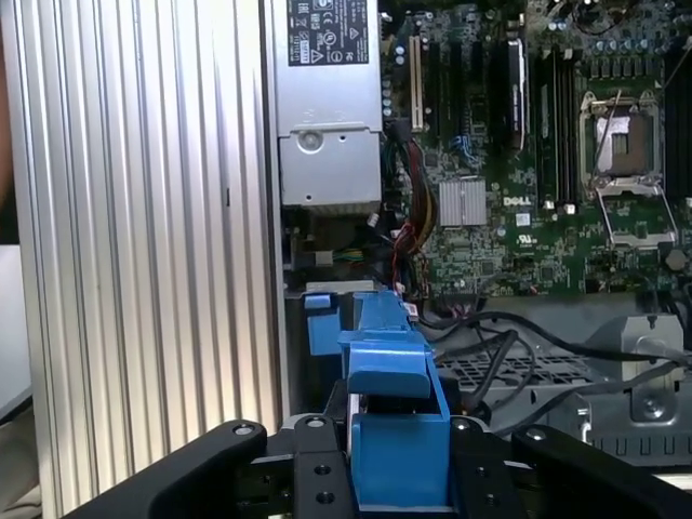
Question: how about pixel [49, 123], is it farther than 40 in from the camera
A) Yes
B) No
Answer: B

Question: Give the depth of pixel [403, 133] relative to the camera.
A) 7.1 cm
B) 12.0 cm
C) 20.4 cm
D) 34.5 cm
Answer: D

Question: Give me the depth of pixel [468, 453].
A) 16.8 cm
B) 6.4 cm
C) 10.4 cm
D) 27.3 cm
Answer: C

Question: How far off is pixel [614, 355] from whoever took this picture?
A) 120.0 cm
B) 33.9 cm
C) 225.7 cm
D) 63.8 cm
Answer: B

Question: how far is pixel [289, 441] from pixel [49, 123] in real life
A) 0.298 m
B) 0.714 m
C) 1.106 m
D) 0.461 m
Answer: D

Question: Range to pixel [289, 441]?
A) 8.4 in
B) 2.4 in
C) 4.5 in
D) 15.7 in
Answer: C

